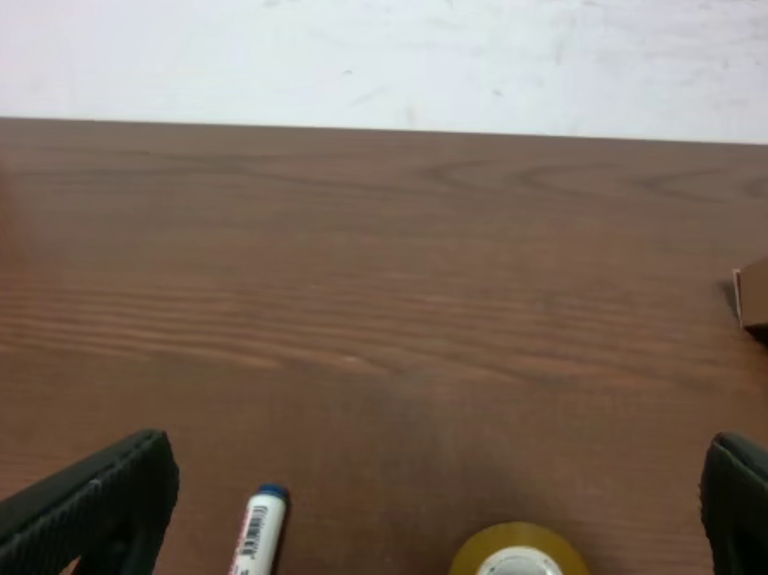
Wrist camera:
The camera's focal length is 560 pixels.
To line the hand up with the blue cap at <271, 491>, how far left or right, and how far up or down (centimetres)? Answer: Left 6.7 cm, down 11.9 cm
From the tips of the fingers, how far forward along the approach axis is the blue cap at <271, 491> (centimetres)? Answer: 10.1 cm
